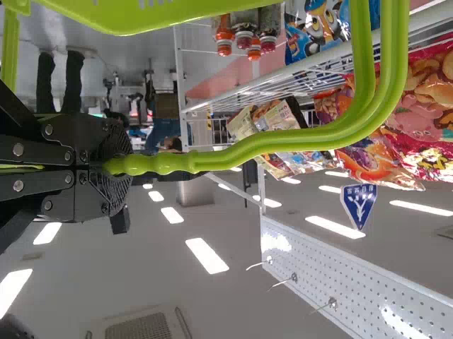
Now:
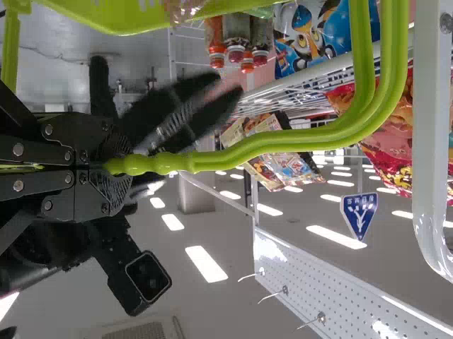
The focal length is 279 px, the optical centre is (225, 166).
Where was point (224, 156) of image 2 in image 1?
moved
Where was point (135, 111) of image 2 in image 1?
moved
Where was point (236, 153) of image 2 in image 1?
moved
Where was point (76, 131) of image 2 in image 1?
on the gripper
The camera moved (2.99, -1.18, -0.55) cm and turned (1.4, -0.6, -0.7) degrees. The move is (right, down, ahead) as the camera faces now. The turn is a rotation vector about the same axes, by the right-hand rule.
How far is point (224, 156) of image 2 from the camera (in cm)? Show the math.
In image 1: it moved, so can't triangulate
Depth ≈ 15.5 cm
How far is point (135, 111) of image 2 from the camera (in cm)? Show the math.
In image 1: it moved, so can't triangulate
Depth ≈ 19.0 cm
